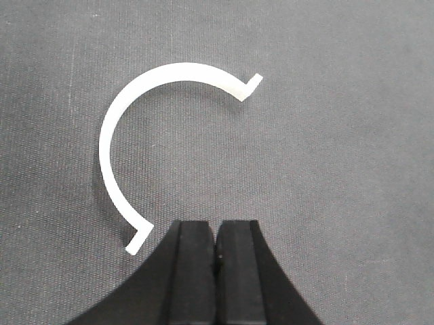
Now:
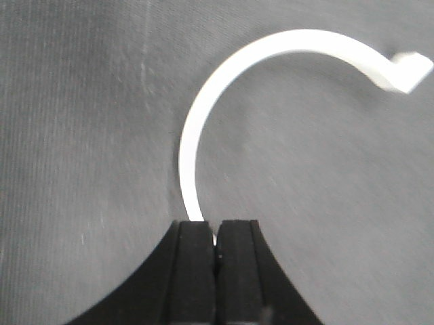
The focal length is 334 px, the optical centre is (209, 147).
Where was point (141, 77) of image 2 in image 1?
[68, 102]
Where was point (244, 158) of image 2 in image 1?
[150, 152]
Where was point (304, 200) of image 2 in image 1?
[200, 180]
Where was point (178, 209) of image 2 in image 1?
[101, 196]
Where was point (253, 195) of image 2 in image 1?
[161, 180]
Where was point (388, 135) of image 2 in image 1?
[251, 130]
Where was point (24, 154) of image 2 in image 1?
out of view
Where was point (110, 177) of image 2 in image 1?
[43, 175]
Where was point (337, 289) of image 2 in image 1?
hidden
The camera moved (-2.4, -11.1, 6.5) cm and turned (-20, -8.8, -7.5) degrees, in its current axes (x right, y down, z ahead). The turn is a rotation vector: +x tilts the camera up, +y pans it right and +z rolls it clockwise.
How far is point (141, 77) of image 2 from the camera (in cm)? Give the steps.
Match in image 1: (68, 102)
Lens distortion: small
With the camera's turn undone = (68, 102) rotated by (20, 8.8, 7.5) degrees = (128, -39)
Parallax in y = -39 - 77 = -116 px
Pixels from centre = -39 - 147 = -186 px
Depth = (focal length · move down - pixels from centre · move ahead) / parallax = (334 · (-11.1) - (-186) · 6.5) / (-116) = (-3707.4 - (-1209)) / (-116) = -2498.4 / (-116) = 21.5 cm
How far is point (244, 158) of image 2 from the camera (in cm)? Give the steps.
Match in image 1: (150, 152)
Lens distortion: small
With the camera's turn undone = (150, 152) rotated by (20, 8.8, 7.5) degrees = (208, 27)
Parallax in y = 27 - 158 = -131 px
Pixels from centre = 27 - 147 = -120 px
Depth = (focal length · move down - pixels from centre · move ahead) / parallax = (334 · (-11.1) - (-120) · 6.5) / (-131) = (-3707.4 - (-780)) / (-131) = -2927.4 / (-131) = 22.3 cm
